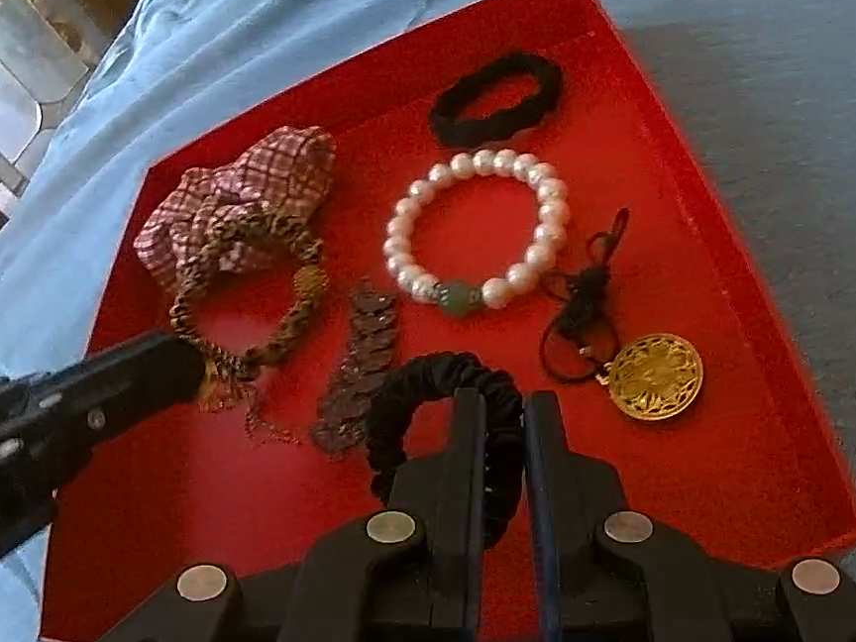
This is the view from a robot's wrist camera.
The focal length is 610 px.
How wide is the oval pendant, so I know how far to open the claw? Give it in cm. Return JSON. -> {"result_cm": 2.5}
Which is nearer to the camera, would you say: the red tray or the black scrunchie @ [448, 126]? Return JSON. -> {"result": "red tray"}
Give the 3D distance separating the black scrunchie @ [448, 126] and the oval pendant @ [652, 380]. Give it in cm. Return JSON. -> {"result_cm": 13.5}
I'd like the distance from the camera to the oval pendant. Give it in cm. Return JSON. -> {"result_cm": 15.1}
